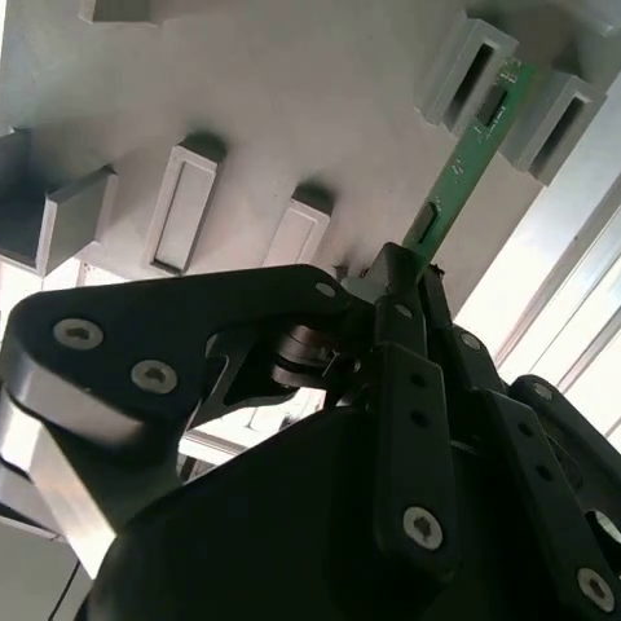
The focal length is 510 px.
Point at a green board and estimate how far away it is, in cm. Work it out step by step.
Location: (483, 136)
Edges: (415, 251), (526, 64)
Span in the image = √((526 − 415)² + (251 − 64)²) = 217 px
True span ≈ 6.2 cm
Distance from the camera = focal length × true span / span in the image = 510 × 6.2 / 217 = 14.6 cm
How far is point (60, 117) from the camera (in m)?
0.198
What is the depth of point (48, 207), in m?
0.175
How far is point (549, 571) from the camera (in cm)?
6.7
